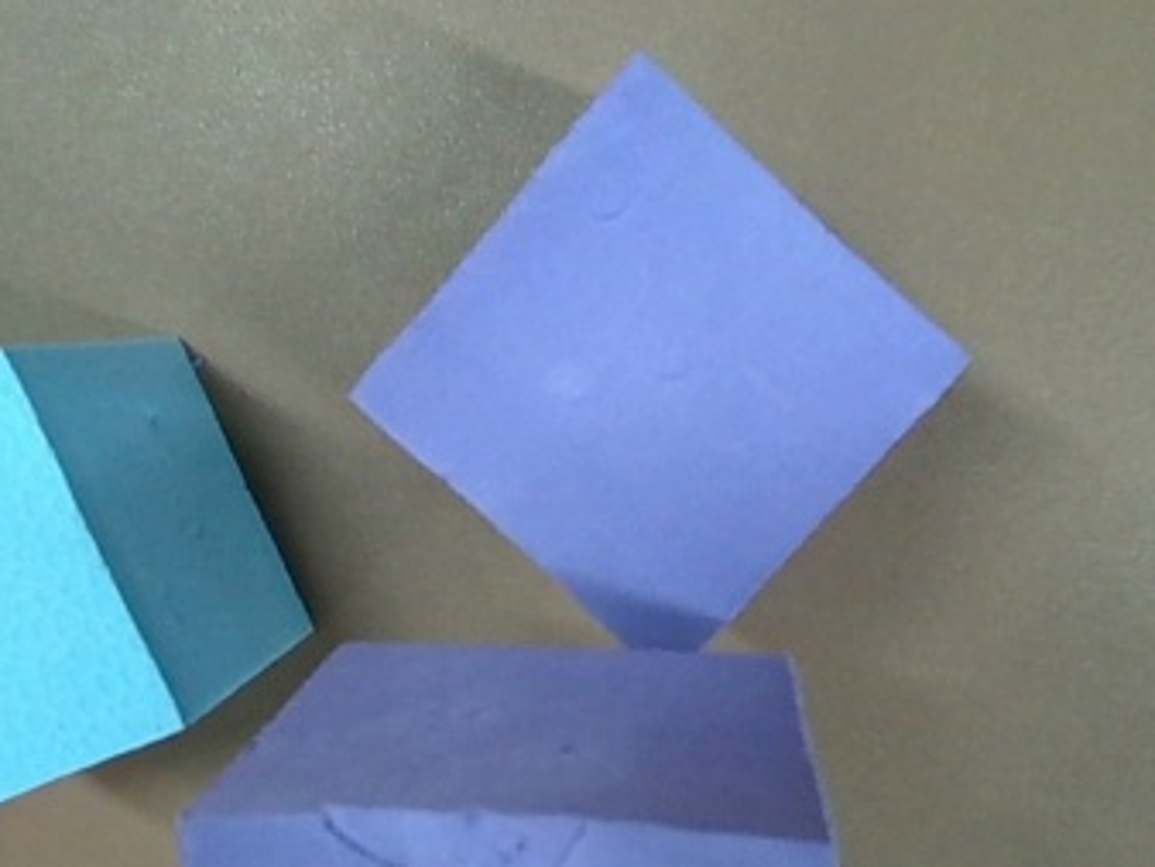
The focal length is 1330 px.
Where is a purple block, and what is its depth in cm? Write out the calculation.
Location: (656, 378)
Edge pixels: (505, 531), (803, 210)
Size in pixels = √((803 - 505)² + (531 - 210)²) = 438 px
Actual size ≈ 5.8 cm
Depth = focal length · actual size / size in pixels = 1330 · 5.8 / 438 = 17.6 cm
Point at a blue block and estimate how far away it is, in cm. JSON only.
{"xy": [8, 577], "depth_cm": 19.0}
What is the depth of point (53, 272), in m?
0.24
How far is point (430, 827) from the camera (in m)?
0.12
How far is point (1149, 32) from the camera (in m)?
0.22
